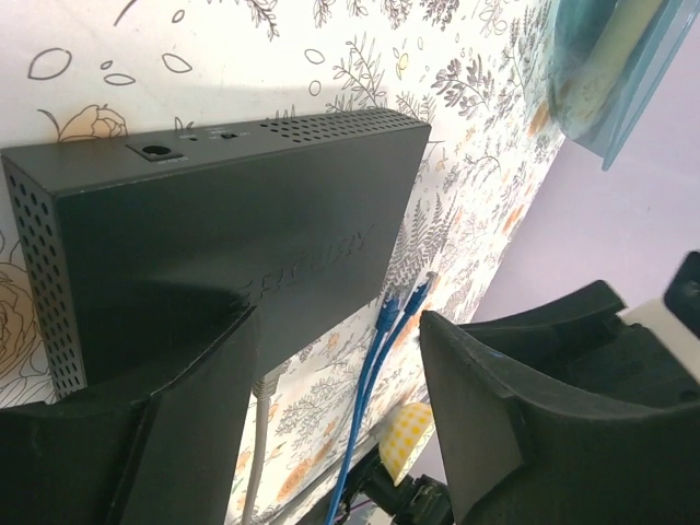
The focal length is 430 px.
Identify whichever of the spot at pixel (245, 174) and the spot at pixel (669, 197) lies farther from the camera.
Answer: the spot at pixel (669, 197)
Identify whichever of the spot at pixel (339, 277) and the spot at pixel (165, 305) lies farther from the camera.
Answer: the spot at pixel (339, 277)
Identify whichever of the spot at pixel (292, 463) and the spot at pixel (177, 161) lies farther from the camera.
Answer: the spot at pixel (292, 463)
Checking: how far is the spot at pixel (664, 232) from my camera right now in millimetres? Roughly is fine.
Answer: 632 mm
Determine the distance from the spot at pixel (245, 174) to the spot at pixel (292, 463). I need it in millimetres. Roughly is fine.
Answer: 299 mm
